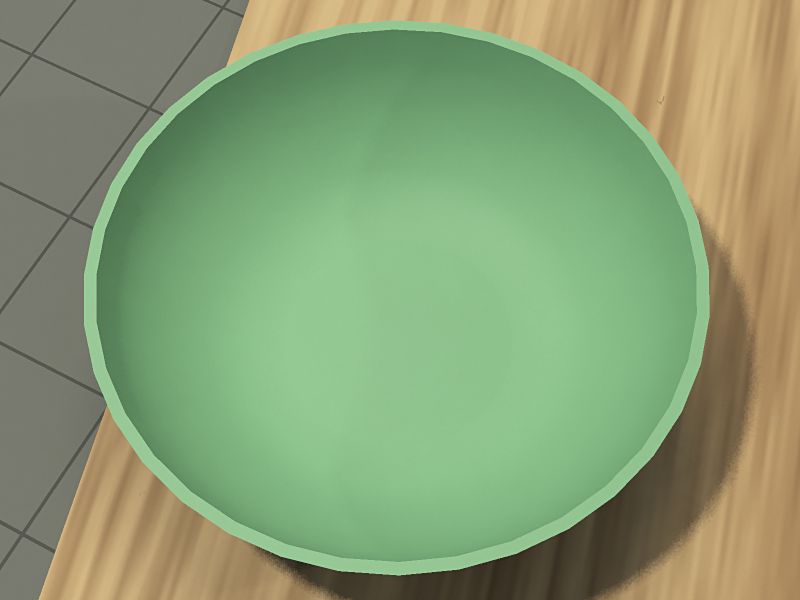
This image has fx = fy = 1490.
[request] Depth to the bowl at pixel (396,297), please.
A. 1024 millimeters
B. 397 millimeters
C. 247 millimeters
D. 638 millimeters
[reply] B
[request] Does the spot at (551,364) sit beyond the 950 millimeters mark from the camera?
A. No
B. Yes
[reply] A
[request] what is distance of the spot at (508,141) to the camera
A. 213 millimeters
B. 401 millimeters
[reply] B
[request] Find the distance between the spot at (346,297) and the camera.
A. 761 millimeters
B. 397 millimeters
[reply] B
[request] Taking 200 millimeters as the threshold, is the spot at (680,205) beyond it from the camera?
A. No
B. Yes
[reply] B
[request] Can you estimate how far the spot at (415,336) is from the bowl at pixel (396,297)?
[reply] 13 millimeters
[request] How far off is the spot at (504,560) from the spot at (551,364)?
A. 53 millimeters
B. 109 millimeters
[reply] A
